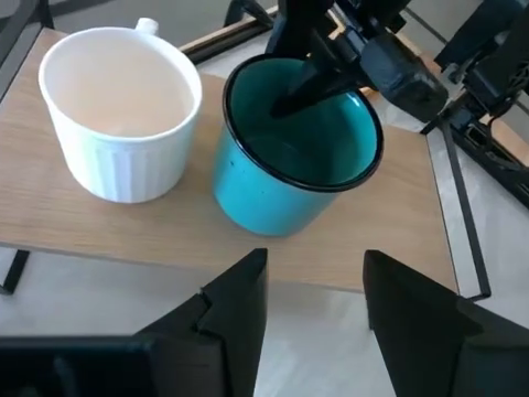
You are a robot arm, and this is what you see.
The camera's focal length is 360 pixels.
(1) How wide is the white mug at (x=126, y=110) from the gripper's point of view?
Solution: 8.6 centimetres
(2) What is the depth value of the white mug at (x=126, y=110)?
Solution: 25.3 centimetres
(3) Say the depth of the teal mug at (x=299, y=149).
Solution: 30.4 centimetres
